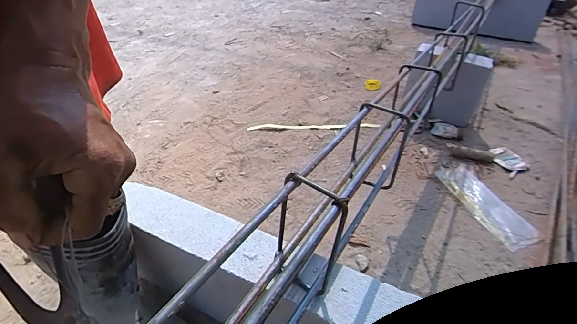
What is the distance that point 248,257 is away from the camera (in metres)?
0.423

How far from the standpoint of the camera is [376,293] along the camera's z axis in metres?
0.378

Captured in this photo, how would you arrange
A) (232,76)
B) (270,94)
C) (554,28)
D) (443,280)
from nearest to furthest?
(443,280) < (270,94) < (232,76) < (554,28)

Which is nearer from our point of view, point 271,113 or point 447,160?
point 447,160

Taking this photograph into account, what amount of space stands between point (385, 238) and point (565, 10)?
1.928 meters

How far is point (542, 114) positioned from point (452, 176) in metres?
0.496

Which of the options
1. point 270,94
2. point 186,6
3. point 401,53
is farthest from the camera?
point 186,6

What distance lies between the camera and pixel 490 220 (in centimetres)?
71.4

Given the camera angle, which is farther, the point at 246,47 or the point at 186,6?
the point at 186,6

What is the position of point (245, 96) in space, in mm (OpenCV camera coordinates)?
(-157, -241, 1197)

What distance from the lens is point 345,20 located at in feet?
6.480

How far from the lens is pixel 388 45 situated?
1.532 meters

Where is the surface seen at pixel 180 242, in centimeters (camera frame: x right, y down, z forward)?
(-14.7, 10.9, 44.2)

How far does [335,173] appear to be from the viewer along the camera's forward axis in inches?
33.71

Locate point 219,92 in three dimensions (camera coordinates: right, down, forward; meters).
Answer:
(-0.263, -0.265, 1.232)

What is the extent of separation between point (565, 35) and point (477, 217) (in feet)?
4.628

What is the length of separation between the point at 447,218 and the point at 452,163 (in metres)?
0.200

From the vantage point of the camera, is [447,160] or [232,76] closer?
[447,160]

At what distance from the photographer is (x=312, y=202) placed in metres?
0.782

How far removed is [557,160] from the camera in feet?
2.686

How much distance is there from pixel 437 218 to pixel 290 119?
540 mm

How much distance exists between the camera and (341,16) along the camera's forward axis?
201.6 cm

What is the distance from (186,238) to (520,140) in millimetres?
975
